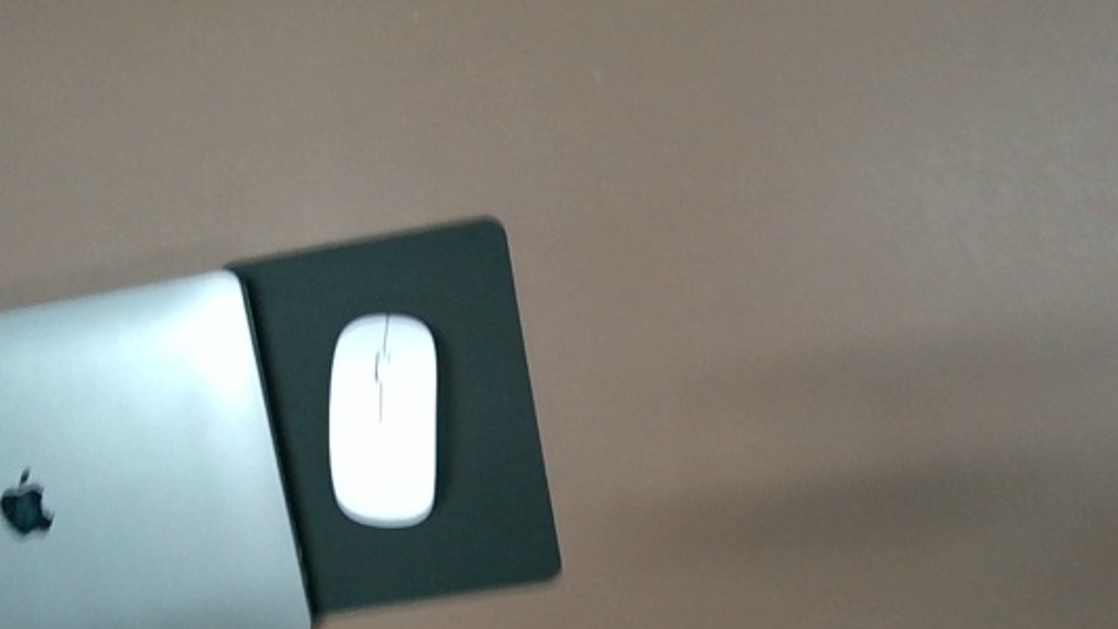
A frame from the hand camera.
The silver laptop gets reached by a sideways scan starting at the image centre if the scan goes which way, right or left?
left
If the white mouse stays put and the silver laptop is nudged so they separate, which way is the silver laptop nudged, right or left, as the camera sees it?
left
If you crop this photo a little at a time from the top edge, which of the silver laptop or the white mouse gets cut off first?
the white mouse
